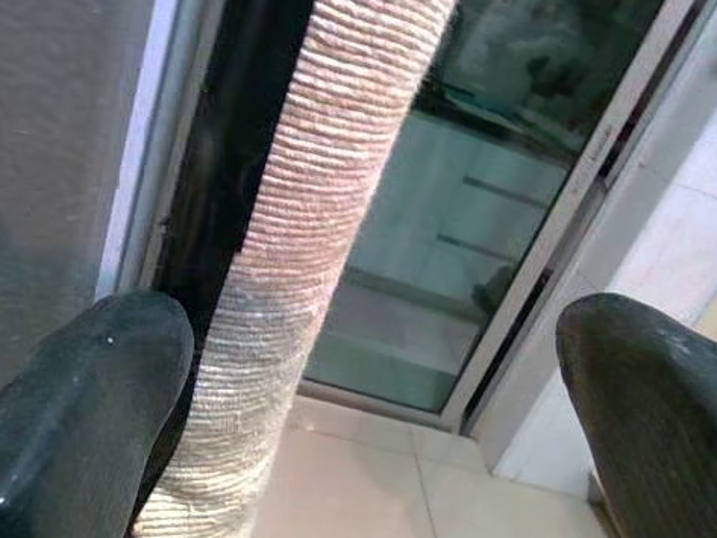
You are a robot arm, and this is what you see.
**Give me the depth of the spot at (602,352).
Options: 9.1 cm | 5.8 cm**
9.1 cm

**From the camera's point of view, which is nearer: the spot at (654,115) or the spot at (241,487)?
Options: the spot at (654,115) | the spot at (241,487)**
the spot at (241,487)

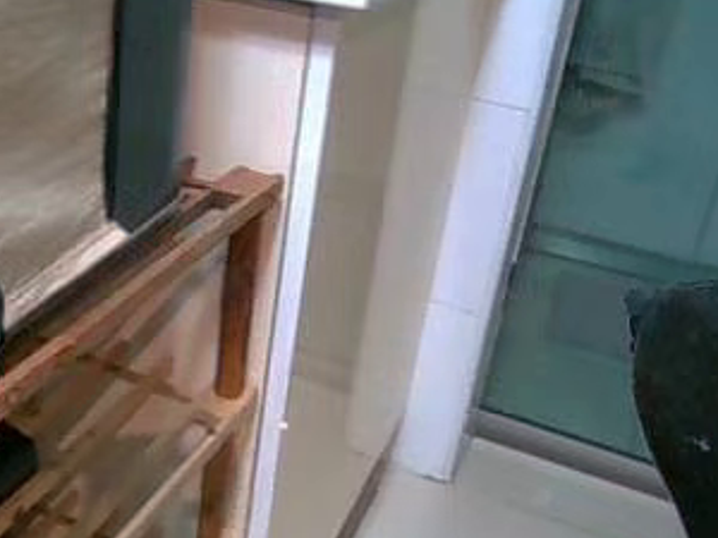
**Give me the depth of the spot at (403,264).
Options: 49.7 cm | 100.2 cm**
100.2 cm

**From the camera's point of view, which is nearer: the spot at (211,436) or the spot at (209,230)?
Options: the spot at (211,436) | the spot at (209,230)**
the spot at (209,230)

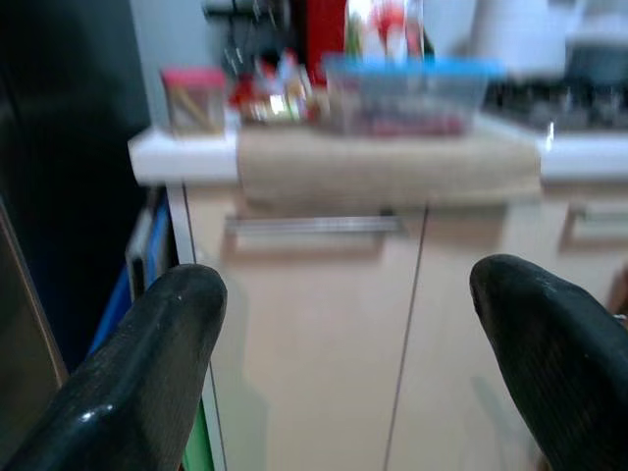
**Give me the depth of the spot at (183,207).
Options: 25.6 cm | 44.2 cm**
44.2 cm

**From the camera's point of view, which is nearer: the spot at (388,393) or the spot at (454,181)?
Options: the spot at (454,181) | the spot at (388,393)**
the spot at (454,181)

